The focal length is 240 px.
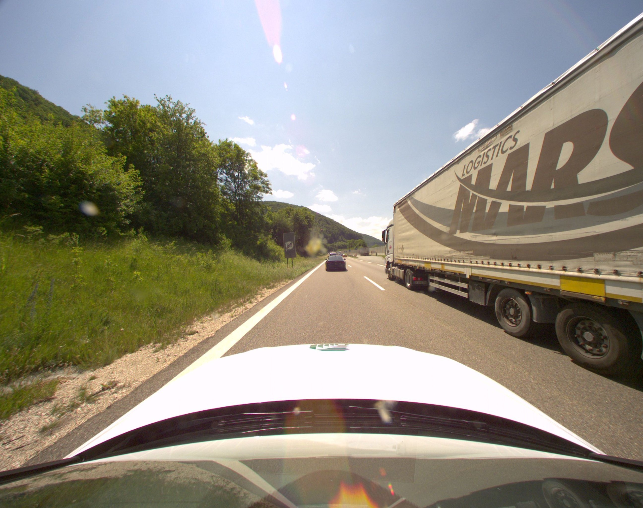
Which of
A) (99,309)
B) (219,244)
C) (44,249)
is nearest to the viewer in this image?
(99,309)

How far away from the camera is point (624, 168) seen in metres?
2.65

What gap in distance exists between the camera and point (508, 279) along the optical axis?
4.48 meters

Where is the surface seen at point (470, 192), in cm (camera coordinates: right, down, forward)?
(334, -137, 556)

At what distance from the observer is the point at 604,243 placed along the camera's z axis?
2.85m

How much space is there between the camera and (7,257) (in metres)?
6.20

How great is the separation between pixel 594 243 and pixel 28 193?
17.0m

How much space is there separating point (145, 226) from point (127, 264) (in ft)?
22.4

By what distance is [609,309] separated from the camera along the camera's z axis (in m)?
2.85

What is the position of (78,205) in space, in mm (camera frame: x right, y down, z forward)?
(-10444, -1971, 10130)

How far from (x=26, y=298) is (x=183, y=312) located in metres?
3.16

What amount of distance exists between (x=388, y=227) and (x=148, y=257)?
12030 mm

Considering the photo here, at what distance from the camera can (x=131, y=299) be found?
6824 mm

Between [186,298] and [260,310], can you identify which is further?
[186,298]

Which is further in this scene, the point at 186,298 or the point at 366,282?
the point at 366,282

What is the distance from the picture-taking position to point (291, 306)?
7.11 metres

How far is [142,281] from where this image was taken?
8438mm

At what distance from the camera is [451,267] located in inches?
255

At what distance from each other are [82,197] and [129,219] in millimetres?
4436

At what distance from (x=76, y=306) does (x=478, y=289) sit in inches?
364

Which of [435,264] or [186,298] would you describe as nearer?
[435,264]

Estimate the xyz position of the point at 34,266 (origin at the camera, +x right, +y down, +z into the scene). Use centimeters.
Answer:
(-826, 38, 682)

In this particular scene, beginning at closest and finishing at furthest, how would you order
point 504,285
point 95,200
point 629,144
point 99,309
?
point 629,144 → point 504,285 → point 99,309 → point 95,200
